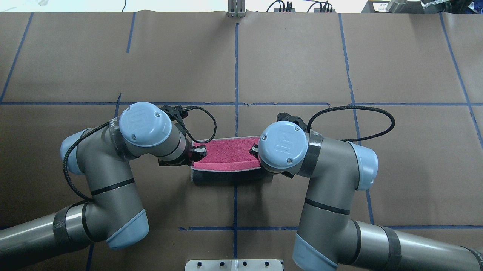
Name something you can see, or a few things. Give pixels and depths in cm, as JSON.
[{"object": "aluminium frame post", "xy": [236, 8], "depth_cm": 98.9}, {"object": "black flat box", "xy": [371, 6], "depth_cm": 110.9}, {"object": "silver metal cylinder", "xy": [394, 6], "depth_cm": 107.9}]
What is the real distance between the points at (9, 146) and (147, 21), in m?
0.629
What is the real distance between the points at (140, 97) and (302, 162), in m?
0.667
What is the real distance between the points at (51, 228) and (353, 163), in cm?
51.1
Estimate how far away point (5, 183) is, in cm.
79.1
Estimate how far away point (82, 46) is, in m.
0.977
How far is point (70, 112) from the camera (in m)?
0.881
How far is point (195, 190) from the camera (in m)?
0.791
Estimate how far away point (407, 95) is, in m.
0.916
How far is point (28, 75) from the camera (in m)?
0.930
